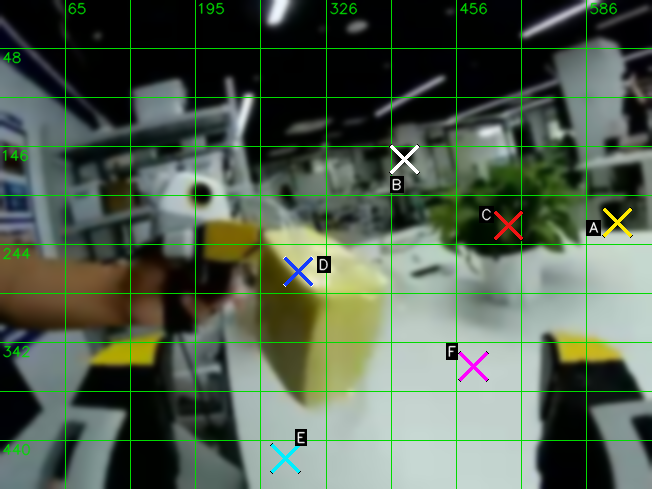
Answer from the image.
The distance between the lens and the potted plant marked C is 55.8 centimeters.
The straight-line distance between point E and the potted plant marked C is 55.3 centimeters.
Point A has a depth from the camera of 245.2 centimeters.
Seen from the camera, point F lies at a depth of 52.0 centimeters.
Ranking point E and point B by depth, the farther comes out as point B.
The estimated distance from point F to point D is 49.9 centimeters.
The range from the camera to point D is 15.3 centimeters.
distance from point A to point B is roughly 365.3 centimeters
